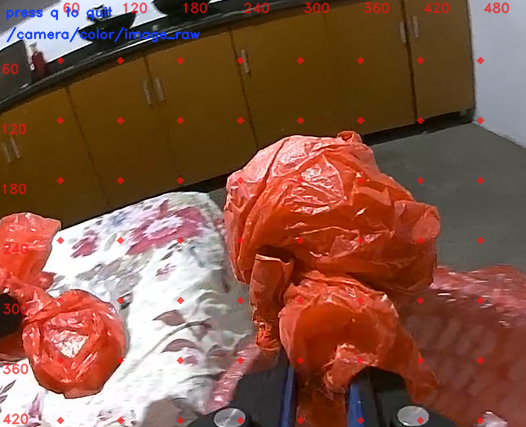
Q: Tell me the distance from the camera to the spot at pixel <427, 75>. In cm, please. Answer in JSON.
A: {"answer_cm": 175.4}
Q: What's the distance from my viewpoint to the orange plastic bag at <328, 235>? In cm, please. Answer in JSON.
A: {"answer_cm": 10.7}
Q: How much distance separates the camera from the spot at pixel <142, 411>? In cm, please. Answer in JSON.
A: {"answer_cm": 26.3}
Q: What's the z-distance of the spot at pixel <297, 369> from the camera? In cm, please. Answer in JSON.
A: {"answer_cm": 9.9}
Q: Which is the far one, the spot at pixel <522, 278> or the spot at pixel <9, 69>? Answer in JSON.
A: {"answer": "spot at pixel <9, 69>"}
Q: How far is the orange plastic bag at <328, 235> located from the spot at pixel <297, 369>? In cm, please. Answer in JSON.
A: {"answer_cm": 3.7}
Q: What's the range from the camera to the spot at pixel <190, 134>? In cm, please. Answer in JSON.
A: {"answer_cm": 173.5}
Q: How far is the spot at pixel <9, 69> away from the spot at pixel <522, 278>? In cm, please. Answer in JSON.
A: {"answer_cm": 252.6}
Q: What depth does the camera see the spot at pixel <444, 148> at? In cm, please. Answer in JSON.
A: {"answer_cm": 169.7}
